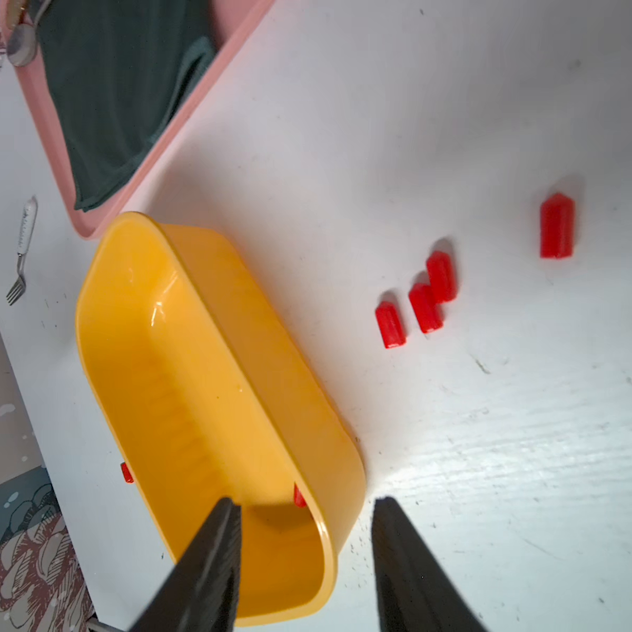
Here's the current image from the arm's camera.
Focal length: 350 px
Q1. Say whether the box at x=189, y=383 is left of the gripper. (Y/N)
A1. Y

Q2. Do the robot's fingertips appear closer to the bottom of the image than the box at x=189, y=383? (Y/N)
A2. Y.

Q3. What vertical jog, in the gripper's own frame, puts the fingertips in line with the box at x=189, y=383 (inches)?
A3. It's 4.0 inches down.

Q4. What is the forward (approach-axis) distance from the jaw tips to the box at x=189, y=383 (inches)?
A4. I'd say 7.4 inches.

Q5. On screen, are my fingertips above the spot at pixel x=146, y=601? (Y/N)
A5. Y.

